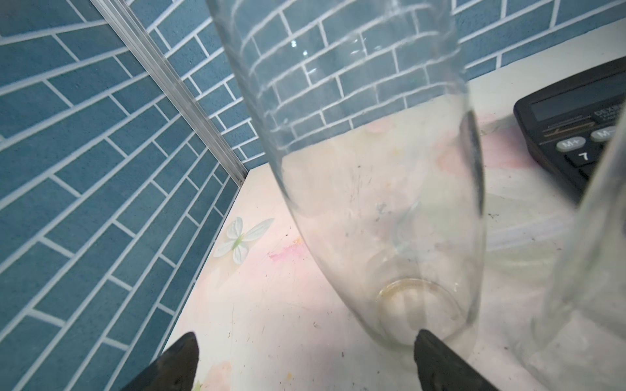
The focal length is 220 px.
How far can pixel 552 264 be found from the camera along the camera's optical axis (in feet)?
0.520

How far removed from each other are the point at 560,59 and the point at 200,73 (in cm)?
55.4

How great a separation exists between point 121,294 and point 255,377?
26.1 centimetres

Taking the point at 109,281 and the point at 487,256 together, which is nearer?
the point at 487,256

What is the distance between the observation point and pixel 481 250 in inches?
7.24

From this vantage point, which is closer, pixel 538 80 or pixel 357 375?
pixel 357 375

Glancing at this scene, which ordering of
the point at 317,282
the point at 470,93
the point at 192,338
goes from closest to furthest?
the point at 192,338 < the point at 317,282 < the point at 470,93

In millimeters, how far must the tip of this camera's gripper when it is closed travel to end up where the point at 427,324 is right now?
124

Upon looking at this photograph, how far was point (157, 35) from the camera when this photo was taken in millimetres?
367

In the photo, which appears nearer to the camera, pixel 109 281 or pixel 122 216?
pixel 109 281

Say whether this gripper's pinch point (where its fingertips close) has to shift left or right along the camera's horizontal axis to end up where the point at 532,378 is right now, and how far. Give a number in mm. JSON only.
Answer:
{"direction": "right", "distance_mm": 135}

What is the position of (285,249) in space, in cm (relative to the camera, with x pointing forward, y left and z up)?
(30.1, 2.8, -5.2)

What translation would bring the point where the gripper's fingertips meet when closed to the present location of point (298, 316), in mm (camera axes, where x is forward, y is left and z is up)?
(130, 8, -52)

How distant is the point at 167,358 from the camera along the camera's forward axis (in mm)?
76

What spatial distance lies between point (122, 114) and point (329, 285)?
447 mm

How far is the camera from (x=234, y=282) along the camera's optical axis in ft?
0.988

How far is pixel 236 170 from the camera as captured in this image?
1.723ft

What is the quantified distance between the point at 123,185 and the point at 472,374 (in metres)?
0.471

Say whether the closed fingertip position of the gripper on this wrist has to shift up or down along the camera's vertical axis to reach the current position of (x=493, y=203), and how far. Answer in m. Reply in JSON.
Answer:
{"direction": "up", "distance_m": 0.056}

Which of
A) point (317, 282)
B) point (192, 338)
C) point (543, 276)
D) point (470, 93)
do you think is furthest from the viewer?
point (470, 93)

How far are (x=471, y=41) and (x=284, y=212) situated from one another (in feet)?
1.305

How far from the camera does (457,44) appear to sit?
0.348 m

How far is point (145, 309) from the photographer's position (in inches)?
13.71

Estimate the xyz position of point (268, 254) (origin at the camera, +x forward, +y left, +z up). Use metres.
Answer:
(0.308, 0.052, -0.060)

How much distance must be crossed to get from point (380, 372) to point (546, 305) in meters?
0.120

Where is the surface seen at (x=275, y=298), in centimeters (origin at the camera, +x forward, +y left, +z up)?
(25.4, 3.6, -9.6)

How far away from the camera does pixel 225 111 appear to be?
44.4 centimetres
